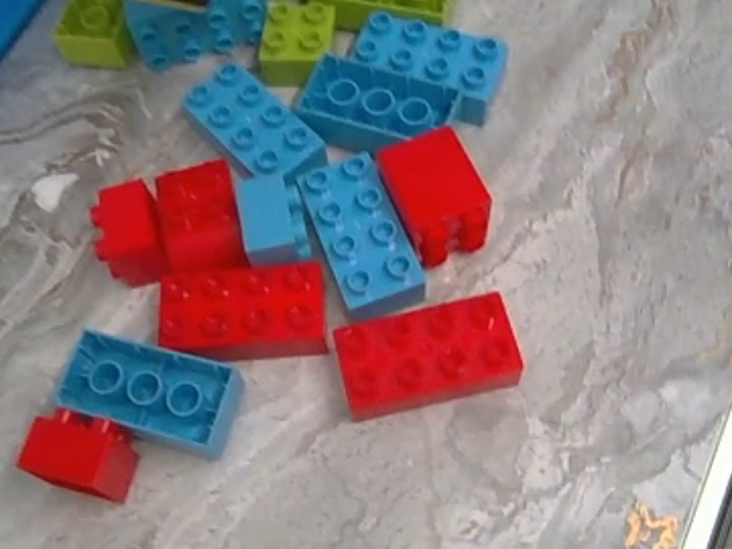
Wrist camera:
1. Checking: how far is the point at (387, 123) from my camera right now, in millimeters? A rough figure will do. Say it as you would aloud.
three hundred thirty-three millimetres
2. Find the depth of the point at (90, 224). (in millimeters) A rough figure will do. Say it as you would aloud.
three hundred forty-five millimetres
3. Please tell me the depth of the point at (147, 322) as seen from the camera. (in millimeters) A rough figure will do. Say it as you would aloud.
three hundred twenty-three millimetres
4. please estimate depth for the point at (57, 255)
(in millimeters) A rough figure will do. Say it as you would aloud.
three hundred thirty-nine millimetres
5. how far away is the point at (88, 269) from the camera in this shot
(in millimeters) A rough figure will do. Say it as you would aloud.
three hundred thirty-five millimetres
